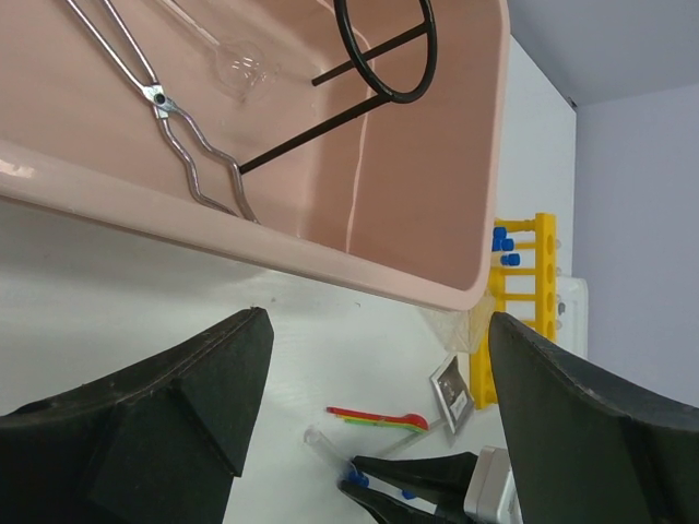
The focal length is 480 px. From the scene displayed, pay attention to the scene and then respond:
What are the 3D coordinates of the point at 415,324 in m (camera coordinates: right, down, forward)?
(0.067, 0.063, 0.473)

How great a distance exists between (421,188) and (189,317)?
166mm

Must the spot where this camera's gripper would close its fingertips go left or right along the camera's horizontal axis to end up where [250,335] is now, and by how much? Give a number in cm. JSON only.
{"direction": "left", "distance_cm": 3.6}

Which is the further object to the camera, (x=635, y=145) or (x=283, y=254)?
(x=635, y=145)

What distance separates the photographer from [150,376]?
94mm

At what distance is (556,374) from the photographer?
8.7 cm

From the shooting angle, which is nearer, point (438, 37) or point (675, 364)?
point (438, 37)

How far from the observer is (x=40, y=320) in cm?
24.1

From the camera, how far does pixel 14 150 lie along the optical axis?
10.9 cm

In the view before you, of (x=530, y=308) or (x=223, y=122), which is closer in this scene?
(x=223, y=122)

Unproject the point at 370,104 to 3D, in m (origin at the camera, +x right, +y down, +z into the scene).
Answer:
(0.012, -0.082, 0.246)

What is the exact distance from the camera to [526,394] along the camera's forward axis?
0.333ft

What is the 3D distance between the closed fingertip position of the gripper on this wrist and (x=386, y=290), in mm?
57

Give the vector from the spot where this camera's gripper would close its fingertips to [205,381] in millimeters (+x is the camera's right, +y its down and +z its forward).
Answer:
(-39, 7, -46)

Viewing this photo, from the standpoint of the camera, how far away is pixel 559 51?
2.458 ft

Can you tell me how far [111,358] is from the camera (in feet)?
0.866

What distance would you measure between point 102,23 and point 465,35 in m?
0.213

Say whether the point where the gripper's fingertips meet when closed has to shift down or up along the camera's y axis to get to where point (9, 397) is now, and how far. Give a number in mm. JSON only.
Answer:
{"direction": "down", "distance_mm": 45}

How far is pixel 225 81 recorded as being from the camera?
12.33 inches

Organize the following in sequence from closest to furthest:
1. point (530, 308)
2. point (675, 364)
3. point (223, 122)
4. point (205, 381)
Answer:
point (205, 381) → point (223, 122) → point (530, 308) → point (675, 364)

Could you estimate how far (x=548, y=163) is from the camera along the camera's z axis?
2.491ft

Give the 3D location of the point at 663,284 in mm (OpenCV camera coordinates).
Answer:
(558, 40, 789)

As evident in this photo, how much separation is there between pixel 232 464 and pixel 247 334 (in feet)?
0.106

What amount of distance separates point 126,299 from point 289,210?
0.127 metres

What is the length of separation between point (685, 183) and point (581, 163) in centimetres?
18.7

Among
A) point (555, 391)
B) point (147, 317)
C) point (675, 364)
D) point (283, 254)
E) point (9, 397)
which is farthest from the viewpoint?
point (675, 364)

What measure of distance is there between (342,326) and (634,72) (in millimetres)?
733
